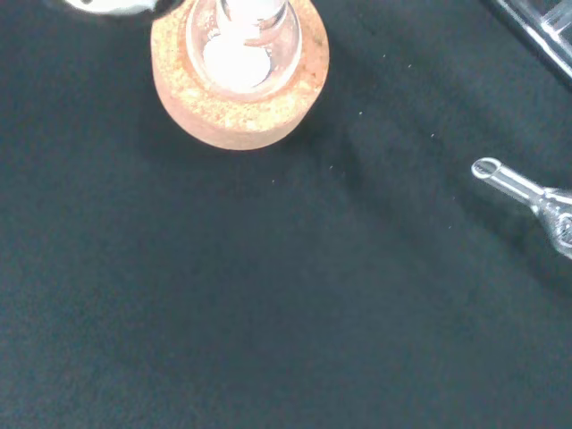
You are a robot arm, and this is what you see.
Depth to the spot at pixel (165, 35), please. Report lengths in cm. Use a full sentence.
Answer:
The spot at pixel (165, 35) has a depth from the camera of 23.5 cm.
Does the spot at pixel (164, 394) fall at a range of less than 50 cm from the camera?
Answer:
yes
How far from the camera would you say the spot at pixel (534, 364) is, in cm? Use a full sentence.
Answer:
Relative to the camera, the spot at pixel (534, 364) sits at a depth of 27.8 cm.
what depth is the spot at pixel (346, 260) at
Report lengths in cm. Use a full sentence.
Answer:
In this image, the depth of the spot at pixel (346, 260) is roughly 26.4 cm.
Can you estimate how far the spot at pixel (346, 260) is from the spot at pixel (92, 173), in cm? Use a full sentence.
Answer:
The spot at pixel (346, 260) lies at a distance from the spot at pixel (92, 173) of about 12.4 cm.
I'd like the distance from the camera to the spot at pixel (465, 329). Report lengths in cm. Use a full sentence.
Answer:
The spot at pixel (465, 329) lies at roughly 27.2 cm from the camera.
